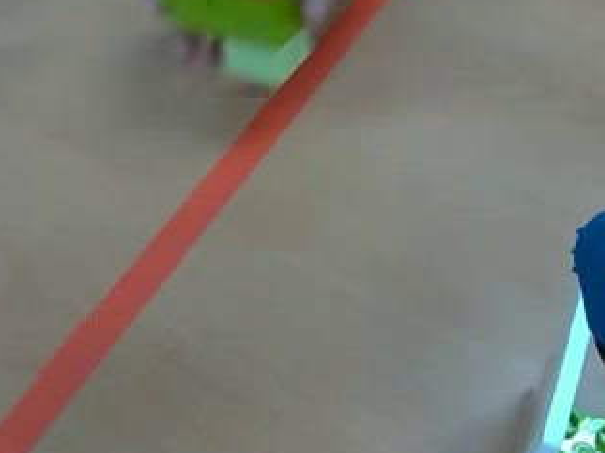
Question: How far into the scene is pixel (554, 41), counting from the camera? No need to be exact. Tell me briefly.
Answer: I'd say 42 cm.

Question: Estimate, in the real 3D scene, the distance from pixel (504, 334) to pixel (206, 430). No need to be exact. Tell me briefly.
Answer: Around 13 cm.

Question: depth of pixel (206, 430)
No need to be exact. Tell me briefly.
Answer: Approximately 32 cm.

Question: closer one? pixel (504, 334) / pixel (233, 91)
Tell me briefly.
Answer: Pixel (504, 334), it seems.

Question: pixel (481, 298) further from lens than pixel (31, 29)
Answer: No.

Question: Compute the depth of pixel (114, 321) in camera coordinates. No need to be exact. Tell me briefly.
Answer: 35 cm.

